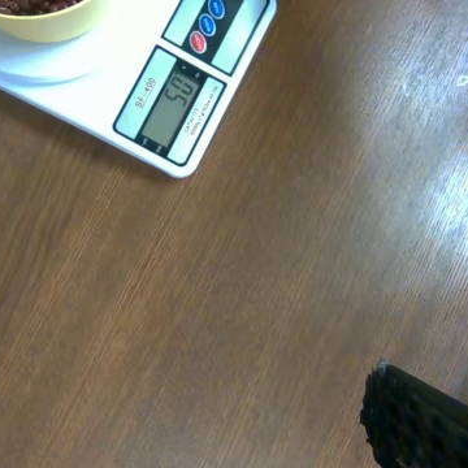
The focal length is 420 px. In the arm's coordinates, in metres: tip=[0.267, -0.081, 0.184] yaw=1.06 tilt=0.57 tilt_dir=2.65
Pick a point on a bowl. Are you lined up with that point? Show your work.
Bowl: pixel (59, 26)
Where the gripper would land: (176, 317)
Error right in the image ≈ -0.067 m
Error up in the image ≈ 0.167 m
Image right, in the arm's axes = (cos(yaw), sin(yaw)) = (cos(1.06), sin(1.06)) = (0.489, 0.872)
Image up, in the arm's axes = (-sin(yaw), cos(yaw)) = (-0.872, 0.489)
Move = error right × image right + error up × image up = -0.067 × (0.489, 0.872) + 0.167 × (-0.872, 0.489) = (-0.178, 0.023) m
Goal = tip + move = (0.267, -0.081) + (-0.178, 0.023) = (0.089, -0.058) m
Length of the move = √((-0.178)² + 0.023²) = 0.179 m
Lined up (within 0.02 m)? 0.179 ≥ 0.02, so no
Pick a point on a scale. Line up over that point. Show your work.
Scale: pixel (139, 82)
Where the gripper would land: (176, 317)
Error right in the image ≈ -0.025 m
Error up in the image ≈ 0.158 m
Image right, in the arm's axes = (cos(yaw), sin(yaw)) = (cos(1.06), sin(1.06)) = (0.489, 0.872)
Image up, in the arm's axes = (-sin(yaw), cos(yaw)) = (-0.872, 0.489)
Move = error right × image right + error up × image up = -0.025 × (0.489, 0.872) + 0.158 × (-0.872, 0.489) = (-0.150, 0.055) m
Goal = tip + move = (0.267, -0.081) + (-0.150, 0.055) = (0.117, -0.026) m
Length of the move = √((-0.150)² + 0.055²) = 0.160 m
Lined up before the move (within 0.02 m)? 0.160 ≥ 0.02, so no
